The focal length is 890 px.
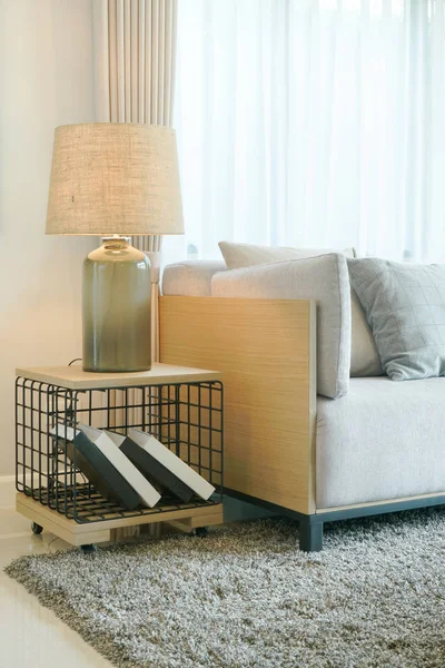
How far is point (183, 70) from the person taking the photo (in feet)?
11.0

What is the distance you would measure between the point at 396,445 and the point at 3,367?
1.40 meters

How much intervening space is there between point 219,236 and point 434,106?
130 centimetres

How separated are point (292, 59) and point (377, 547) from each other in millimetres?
2076

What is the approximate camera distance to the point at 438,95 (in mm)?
4035

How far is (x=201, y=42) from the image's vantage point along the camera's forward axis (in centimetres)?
340

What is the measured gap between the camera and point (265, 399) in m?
2.50

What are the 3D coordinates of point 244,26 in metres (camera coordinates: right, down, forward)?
(0.09, -1.21, 3.49)

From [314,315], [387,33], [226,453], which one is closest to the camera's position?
[314,315]

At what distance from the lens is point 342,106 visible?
3762 mm

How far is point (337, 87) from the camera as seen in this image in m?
3.75

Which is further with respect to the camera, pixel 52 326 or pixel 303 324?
pixel 52 326

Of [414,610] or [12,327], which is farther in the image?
[12,327]

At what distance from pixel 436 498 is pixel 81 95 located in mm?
1840

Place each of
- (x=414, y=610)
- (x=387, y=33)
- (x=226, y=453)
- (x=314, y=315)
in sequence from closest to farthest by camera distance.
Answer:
(x=414, y=610)
(x=314, y=315)
(x=226, y=453)
(x=387, y=33)

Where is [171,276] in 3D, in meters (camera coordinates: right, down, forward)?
(-0.18, -0.20, 3.06)

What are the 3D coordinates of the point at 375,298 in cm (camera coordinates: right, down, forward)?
(50, -11, 289)

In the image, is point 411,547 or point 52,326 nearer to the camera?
point 411,547

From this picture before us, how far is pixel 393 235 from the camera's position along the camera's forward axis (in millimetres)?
3943

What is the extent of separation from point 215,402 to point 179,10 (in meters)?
1.57

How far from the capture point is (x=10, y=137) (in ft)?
10.0

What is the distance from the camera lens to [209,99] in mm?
3408

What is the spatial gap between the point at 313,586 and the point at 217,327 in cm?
93
